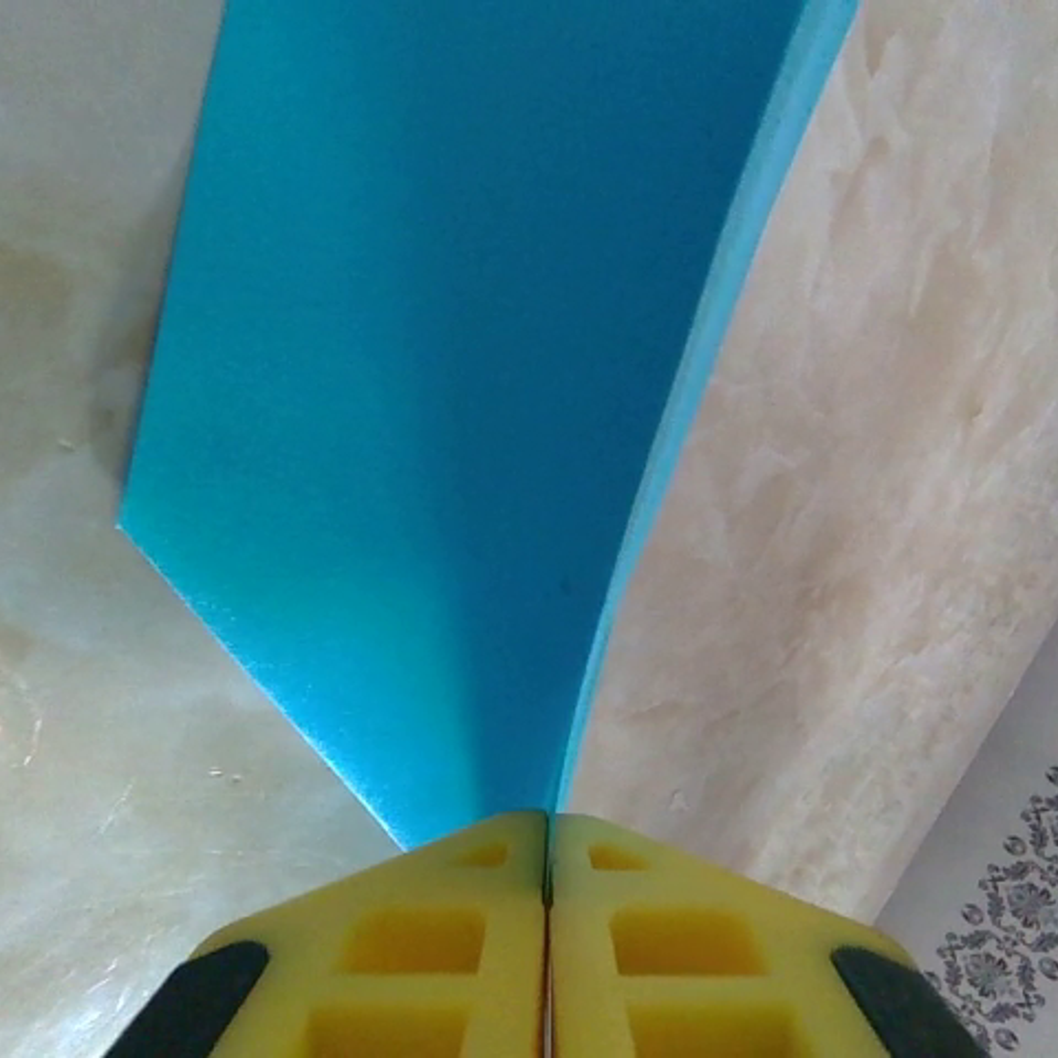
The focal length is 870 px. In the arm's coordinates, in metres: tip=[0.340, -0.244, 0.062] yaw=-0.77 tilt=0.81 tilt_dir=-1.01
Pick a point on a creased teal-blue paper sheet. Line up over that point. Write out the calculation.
Creased teal-blue paper sheet: pixel (474, 219)
Where the gripper would land: (478, 792)
Gap right in the image: about 0.014 m
Gap up in the image: about 0.059 m
Image right, in the arm's axes = (cos(yaw), sin(yaw)) = (cos(-0.77), sin(-0.77)) = (0.718, -0.696)
Image up, in the arm's axes = (-sin(yaw), cos(yaw)) = (0.696, 0.718)
Move = gap right * image right + gap up * image up = 0.014 * (0.718, -0.696) + 0.059 * (0.696, 0.718) = (0.051, 0.033) m
Goal = tip + move = (0.340, -0.244) + (0.051, 0.033) = (0.391, -0.211) m
Length of the move = sqrt(0.051^2 + 0.033^2) = 0.061 m
Lined up before the move (within 0.02 m)? 0.061 >= 0.02, so no
